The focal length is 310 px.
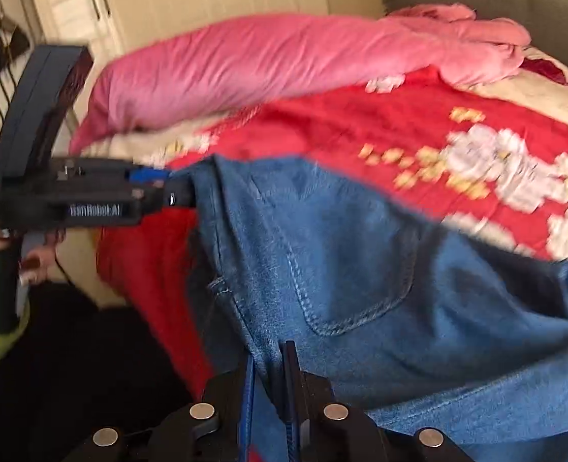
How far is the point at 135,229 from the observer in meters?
0.286

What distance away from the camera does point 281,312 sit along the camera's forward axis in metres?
0.132

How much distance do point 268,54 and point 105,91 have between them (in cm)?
32.4

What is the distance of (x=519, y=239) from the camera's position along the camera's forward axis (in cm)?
20.4

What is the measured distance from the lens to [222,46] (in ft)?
1.682

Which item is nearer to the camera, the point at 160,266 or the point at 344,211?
the point at 344,211

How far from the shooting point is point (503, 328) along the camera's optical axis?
11.5 centimetres

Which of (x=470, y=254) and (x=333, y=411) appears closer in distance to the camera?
(x=333, y=411)

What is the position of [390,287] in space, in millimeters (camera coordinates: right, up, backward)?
(55, -28, -152)

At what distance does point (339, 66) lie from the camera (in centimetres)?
55.5

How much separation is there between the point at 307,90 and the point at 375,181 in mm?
360

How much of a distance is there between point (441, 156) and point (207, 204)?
0.269 meters

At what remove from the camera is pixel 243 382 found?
0.085 meters

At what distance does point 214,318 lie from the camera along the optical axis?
0.568 feet

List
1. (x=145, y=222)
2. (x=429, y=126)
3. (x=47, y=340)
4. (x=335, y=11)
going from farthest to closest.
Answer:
(x=335, y=11)
(x=429, y=126)
(x=145, y=222)
(x=47, y=340)

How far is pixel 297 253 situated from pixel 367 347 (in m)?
0.058

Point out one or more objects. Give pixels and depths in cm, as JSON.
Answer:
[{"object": "pants", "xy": [372, 270], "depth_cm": 16.2}]

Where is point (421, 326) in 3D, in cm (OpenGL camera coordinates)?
(6.5, -4.3, -13.1)
